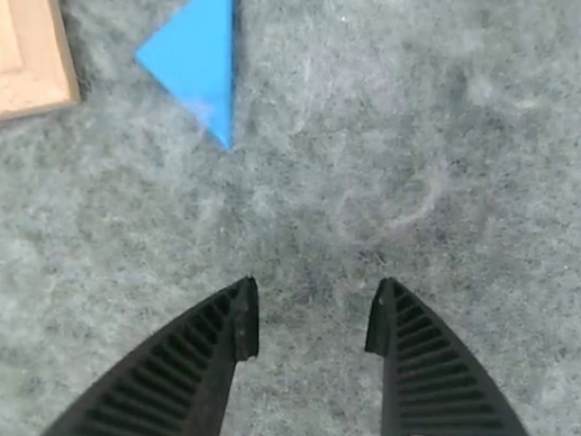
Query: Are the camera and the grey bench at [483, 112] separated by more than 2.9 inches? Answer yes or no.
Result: yes
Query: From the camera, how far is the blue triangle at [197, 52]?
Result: 5.2 inches
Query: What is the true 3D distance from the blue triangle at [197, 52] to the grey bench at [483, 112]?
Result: 3.3 inches
